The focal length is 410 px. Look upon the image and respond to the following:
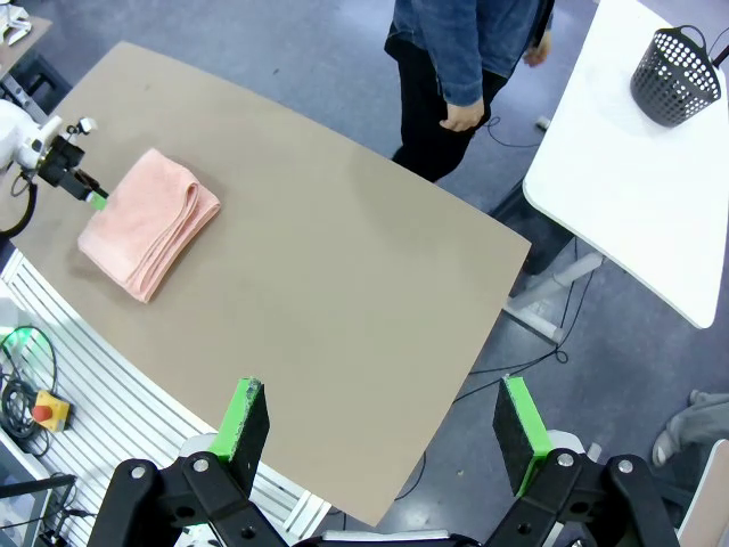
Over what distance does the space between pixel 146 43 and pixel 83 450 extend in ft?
7.694

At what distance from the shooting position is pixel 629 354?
163.0 centimetres

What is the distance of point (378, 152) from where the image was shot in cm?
180.6

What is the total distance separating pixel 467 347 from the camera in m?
0.708

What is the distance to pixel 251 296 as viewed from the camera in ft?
2.335

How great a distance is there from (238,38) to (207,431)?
2125 millimetres

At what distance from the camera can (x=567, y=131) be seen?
85.7cm

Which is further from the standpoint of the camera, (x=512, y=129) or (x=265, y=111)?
(x=512, y=129)

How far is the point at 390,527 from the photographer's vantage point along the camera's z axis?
143.9 cm

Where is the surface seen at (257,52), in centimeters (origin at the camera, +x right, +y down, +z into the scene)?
(-58.9, -124.3, 195.7)

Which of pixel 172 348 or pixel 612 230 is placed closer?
pixel 172 348

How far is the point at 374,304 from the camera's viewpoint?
0.720 metres

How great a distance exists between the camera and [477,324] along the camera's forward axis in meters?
0.719

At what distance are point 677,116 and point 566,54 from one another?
167.4 centimetres

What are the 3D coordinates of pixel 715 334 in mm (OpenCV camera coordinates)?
(1927, 293, 1665)

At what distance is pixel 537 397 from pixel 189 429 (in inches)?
53.76

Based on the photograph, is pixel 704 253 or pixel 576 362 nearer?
pixel 704 253

